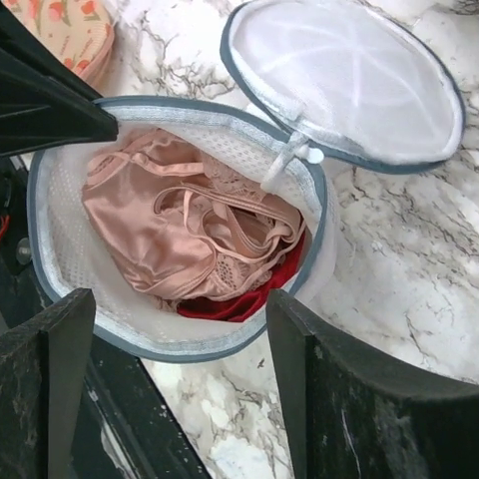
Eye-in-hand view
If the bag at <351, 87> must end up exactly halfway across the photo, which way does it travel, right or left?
Left.

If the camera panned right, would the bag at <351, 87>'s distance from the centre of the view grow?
No.

